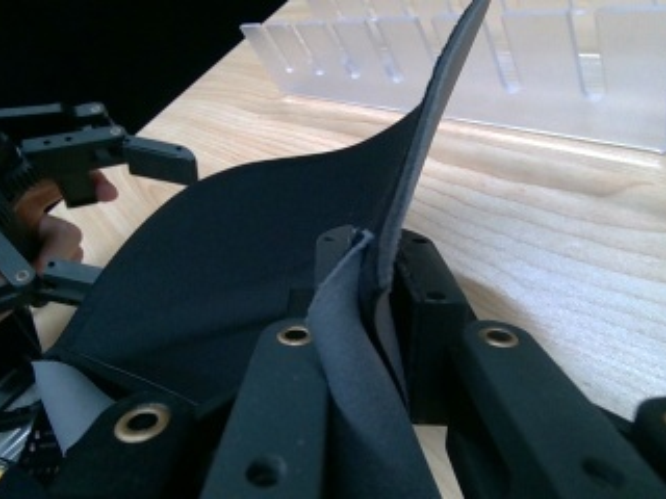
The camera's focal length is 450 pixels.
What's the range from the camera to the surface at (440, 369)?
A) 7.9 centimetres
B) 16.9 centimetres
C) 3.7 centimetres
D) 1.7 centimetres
A) 7.9 centimetres
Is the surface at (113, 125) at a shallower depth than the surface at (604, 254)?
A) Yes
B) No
B) No
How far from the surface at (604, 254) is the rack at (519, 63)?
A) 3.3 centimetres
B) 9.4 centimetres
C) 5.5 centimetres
B) 9.4 centimetres
